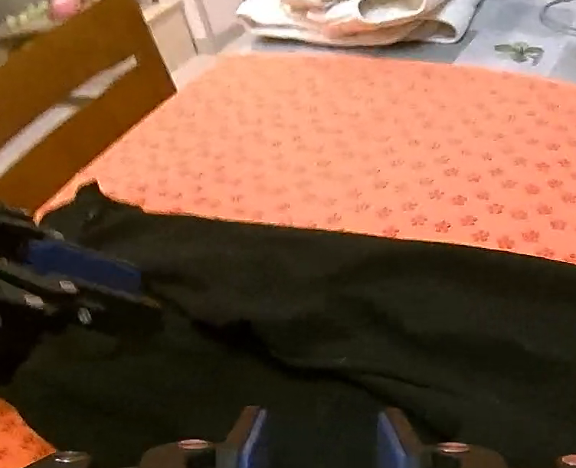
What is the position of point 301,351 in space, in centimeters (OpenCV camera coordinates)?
(0.7, 6.0, 28.7)

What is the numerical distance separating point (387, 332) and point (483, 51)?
0.404 metres

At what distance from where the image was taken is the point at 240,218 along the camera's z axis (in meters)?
0.445

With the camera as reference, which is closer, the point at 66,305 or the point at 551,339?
the point at 66,305

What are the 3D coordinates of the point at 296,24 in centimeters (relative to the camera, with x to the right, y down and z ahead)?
(0.7, -25.7, 66.6)

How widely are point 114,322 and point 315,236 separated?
0.164 m

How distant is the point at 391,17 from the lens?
564 mm

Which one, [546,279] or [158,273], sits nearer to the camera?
[546,279]

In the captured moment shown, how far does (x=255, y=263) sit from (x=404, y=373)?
0.117 m

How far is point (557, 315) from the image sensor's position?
27.0 cm

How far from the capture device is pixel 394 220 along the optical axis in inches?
15.61

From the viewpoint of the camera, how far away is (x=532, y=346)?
0.852 ft

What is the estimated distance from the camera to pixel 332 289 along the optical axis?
0.314m

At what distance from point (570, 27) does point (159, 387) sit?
57.7 centimetres

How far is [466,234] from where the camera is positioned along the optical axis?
0.367 metres

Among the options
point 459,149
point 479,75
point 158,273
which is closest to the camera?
point 158,273

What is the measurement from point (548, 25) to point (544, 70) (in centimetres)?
12.0

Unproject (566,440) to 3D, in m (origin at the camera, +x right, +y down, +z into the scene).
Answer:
(0.126, 0.092, 0.224)

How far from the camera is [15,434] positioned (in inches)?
13.03

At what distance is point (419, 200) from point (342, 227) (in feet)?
0.195

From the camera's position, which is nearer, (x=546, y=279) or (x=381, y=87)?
(x=546, y=279)

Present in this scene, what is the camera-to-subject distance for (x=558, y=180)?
383 mm

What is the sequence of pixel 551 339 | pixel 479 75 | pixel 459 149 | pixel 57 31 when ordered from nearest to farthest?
pixel 551 339 → pixel 459 149 → pixel 479 75 → pixel 57 31
